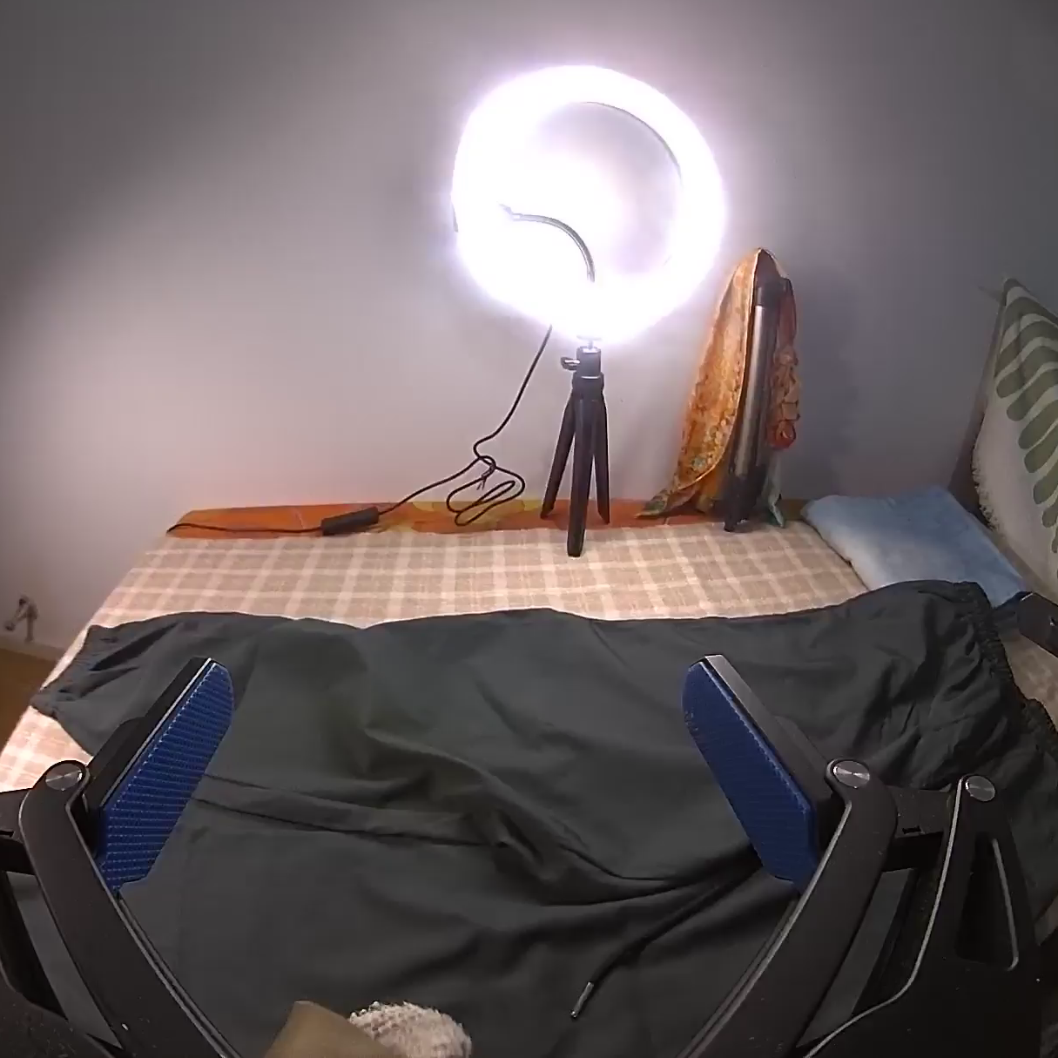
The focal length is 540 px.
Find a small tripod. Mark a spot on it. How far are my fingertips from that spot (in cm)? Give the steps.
Where the fingertips would meet: pixel (457, 642), depth ~ 13.1 cm
Small tripod: pixel (587, 419), depth ~ 51.2 cm
Forward = object depth - fingertip depth = 51.2 - 13.1 = 38.1 cm
Right of the fingertips ~ 12.7 cm
Down from the fingertips ~ -11.7 cm
Straight-line distance = sqrt(forward**2 + right**2 + down**2) = sqrt(38.1**2 + 12.7**2 + (-11.7)**2) = 41.8 cm
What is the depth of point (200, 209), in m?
0.480
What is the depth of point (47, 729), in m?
0.323
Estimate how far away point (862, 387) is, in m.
0.569
